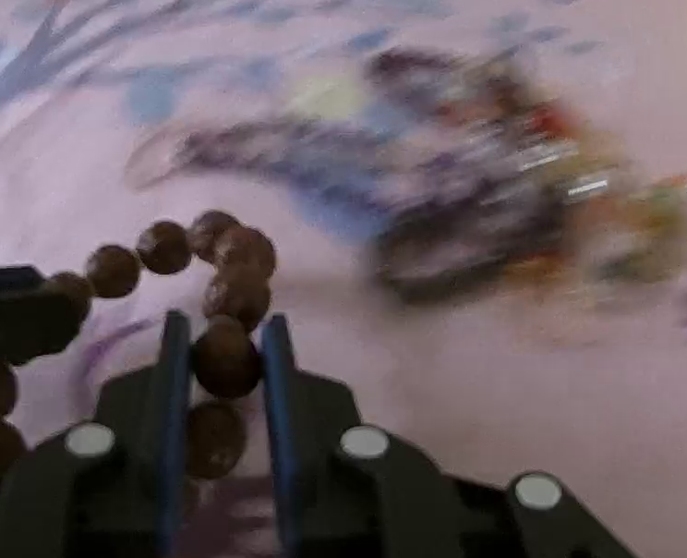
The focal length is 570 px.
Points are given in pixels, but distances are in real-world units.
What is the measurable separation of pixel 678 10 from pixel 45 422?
1.259 feet

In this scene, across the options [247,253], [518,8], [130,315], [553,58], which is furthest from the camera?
[518,8]

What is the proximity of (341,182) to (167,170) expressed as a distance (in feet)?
0.225

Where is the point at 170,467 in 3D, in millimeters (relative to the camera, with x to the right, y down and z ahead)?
(-25, 29, 81)

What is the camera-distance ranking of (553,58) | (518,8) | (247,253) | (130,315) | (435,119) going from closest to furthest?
(247,253) → (130,315) → (435,119) → (553,58) → (518,8)

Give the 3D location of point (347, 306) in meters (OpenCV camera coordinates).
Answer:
(0.001, 0.008, 0.173)

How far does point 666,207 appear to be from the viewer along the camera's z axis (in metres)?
0.189

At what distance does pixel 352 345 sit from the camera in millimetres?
165

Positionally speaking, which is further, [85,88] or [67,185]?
[85,88]

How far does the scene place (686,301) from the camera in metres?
0.165

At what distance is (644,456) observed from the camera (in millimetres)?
139

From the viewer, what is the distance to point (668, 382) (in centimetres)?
15.0

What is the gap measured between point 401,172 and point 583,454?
117mm

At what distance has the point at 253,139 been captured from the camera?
0.219 meters

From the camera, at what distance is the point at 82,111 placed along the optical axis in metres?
0.239

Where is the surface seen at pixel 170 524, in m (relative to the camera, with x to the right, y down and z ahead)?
(-0.023, 0.037, 0.075)

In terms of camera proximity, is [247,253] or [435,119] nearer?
[247,253]

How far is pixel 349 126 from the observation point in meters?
0.221

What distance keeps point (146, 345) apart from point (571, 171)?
162 mm

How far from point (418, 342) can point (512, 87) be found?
0.414ft

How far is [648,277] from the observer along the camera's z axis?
0.172 meters

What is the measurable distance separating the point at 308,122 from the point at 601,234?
4.80 inches

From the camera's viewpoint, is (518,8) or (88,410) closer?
(88,410)
